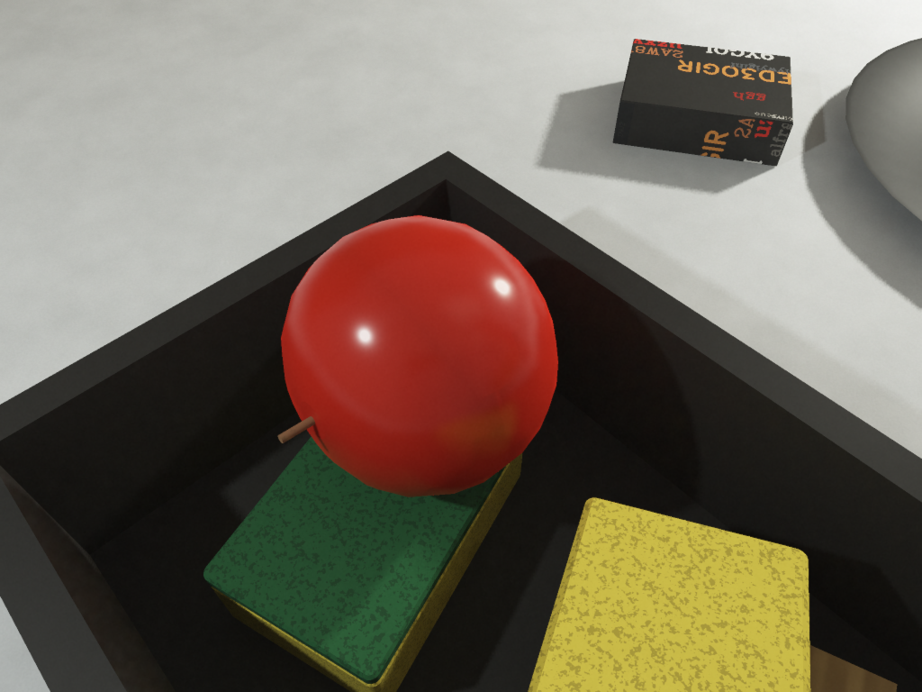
Query: what's the real distance the box seen at [706, 102] to the point at [187, 379]
In centimeters, please. No need to be exact. Format: JSON
Result: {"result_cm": 30}
Query: Is the sponge seen at [352, 567] farther from the camera than the box seen at [706, 102], or is it the other way around? Format: JSON
Result: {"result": "box"}
Query: How much farther from the camera is the point at [643, 163] than the point at [187, 379] (centimeters)? No need to be exact. Format: JSON
Result: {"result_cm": 16}
